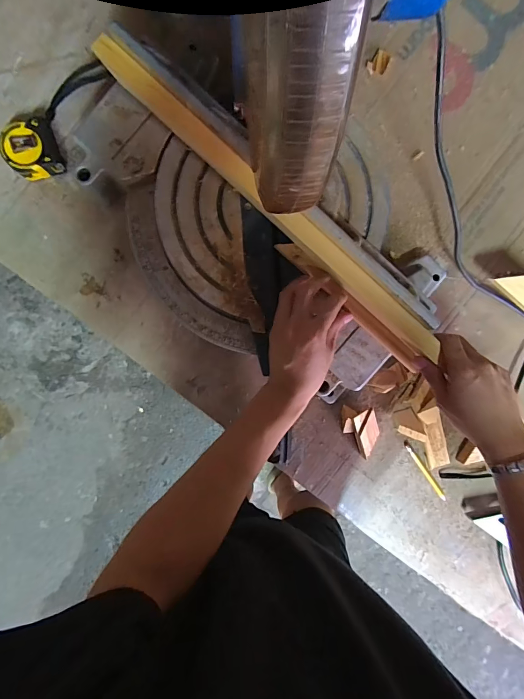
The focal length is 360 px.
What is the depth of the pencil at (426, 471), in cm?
55.8
